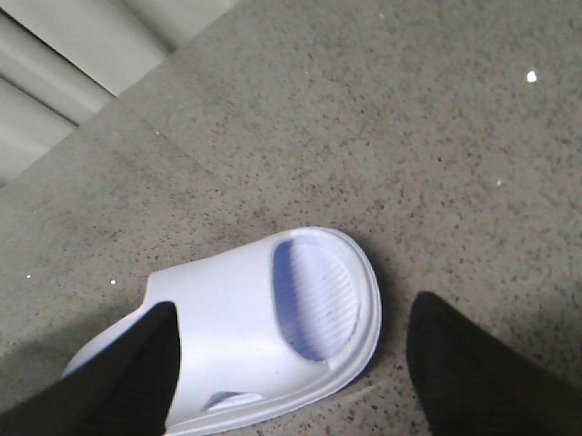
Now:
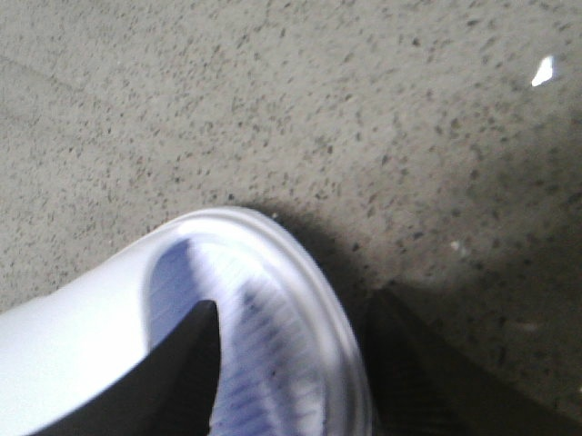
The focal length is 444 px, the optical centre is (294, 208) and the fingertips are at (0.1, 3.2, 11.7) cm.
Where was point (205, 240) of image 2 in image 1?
[305, 241]
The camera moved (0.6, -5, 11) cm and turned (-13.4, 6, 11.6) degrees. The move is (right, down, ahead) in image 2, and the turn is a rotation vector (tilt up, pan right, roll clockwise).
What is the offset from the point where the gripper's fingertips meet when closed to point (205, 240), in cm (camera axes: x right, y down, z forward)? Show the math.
Match in image 1: (305, 241)
Lens distortion: small
Without the rotation = (305, 241) rotated by (13.4, -6, -11.6) degrees = (254, 139)
Shift in y = 139 - 240 = -101 px
Pixels from centre = 139 - 208 = -69 px
Depth = (focal length * move down - pixels from centre * move ahead) / shift = (444 * (-5) - (-69) * 11) / (-101) = (-2220 - (-759)) / (-101) = -1461 / (-101) = 14.5 cm
Right of the camera = (x - centre x) * depth / focal length = (205 - 294) * 14.5 / 444 = -2.9 cm
Down from the camera = (y - centre y) * depth / focal length = (240 - 208) * 14.5 / 444 = 1.0 cm
Offset = (right, down, depth) - fingertips = (-2.9, 1.0, 14.5) - (0.1, 3.2, 11.7) = (-3.0, -2.2, 2.8) cm
Between the fingers? no
